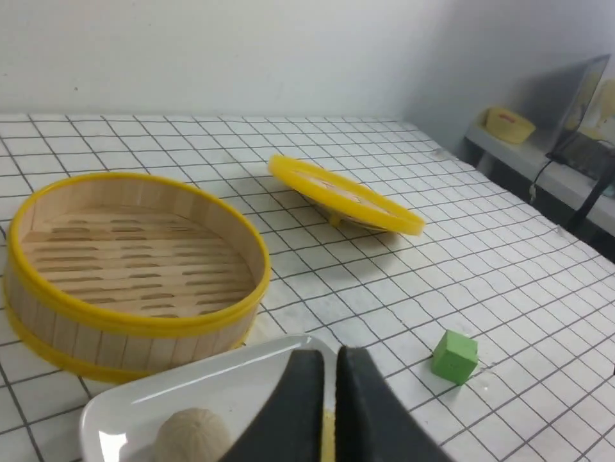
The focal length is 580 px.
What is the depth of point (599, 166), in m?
1.279
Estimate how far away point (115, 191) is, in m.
0.560
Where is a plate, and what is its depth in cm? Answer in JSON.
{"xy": [223, 384], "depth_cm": 47.0}
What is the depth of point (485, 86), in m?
1.313
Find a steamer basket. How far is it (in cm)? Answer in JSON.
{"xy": [138, 271], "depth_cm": 50.3}
